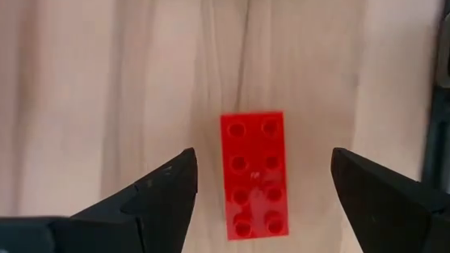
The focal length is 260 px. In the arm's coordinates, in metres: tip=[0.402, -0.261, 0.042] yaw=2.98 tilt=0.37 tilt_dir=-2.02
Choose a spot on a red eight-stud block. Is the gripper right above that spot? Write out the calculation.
Red eight-stud block: at (254, 174)
Where the gripper would land: (258, 157)
Offset right in the picture ≈ -0.002 m
Offset up in the picture ≈ -0.008 m
Picture right, in the arm's axes = (cos(yaw), sin(yaw)) = (cos(2.98), sin(2.98)) = (-0.987, 0.161)
Picture up, in the arm's axes = (-sin(yaw), cos(yaw)) = (-0.161, -0.987)
Move = offset right × picture right + offset up × picture up = -0.002 × (-0.987, 0.161) + (-0.008) × (-0.161, -0.987) = (0.003, 0.008) m
Goal = tip + move = (0.402, -0.261) + (0.003, 0.008) = (0.405, -0.253) m
Length of the move = √(0.003² + 0.008²) = 0.009 m
Lined up (within 0.02 m)? 0.009 < 0.02, so yes
